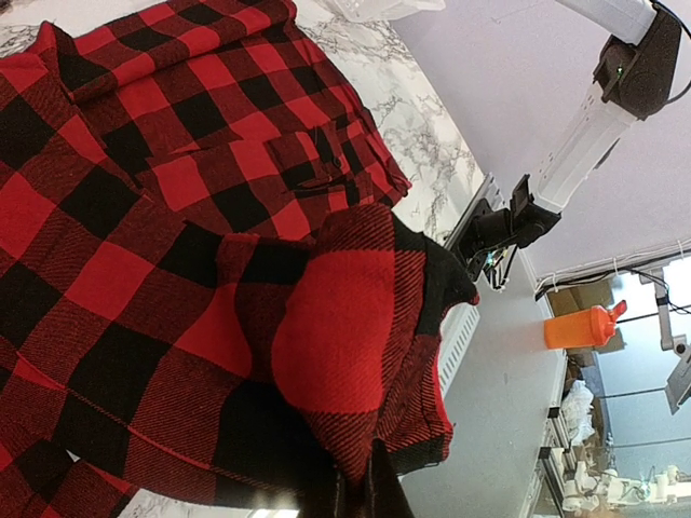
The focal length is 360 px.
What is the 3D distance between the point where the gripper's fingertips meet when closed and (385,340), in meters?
0.035

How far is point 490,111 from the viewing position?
0.661 meters

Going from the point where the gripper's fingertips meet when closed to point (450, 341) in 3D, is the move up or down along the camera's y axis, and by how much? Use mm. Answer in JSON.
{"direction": "down", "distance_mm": 47}

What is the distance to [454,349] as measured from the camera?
467mm

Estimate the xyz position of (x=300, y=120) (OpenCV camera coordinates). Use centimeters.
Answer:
(-5.4, -15.1, 35.4)

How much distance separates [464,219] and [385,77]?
0.263 meters

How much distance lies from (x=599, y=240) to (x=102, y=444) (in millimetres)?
860

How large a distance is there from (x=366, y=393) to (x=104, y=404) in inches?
5.30

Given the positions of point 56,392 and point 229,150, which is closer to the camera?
point 56,392

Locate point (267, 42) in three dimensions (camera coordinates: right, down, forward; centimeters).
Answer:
(-9.7, -25.3, 35.2)

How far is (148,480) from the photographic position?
0.424 feet

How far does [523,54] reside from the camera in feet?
1.849

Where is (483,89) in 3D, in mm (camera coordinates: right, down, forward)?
(263, -356, 642)

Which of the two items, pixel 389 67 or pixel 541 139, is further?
pixel 541 139

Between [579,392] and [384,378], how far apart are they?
320.0 centimetres

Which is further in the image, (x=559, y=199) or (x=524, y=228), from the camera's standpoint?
(x=524, y=228)

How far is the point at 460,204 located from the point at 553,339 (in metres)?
0.439

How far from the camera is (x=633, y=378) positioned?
2.404m

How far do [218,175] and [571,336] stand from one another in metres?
0.790

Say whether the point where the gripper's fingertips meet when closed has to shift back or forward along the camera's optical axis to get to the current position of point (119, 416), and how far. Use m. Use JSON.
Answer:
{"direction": "forward", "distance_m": 0.042}

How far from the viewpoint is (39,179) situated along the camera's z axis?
168 mm

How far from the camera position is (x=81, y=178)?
18.0 centimetres

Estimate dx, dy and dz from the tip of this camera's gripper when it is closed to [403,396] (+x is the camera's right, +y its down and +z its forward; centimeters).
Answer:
(1.4, -1.5, 0.8)

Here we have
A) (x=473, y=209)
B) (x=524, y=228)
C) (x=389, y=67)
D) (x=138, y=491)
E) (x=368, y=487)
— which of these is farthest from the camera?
(x=473, y=209)

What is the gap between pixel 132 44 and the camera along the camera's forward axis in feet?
0.775

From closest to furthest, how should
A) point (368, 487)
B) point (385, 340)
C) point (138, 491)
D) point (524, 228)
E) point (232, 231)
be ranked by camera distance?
point (368, 487) → point (385, 340) → point (138, 491) → point (232, 231) → point (524, 228)

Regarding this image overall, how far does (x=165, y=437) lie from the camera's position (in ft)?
0.439
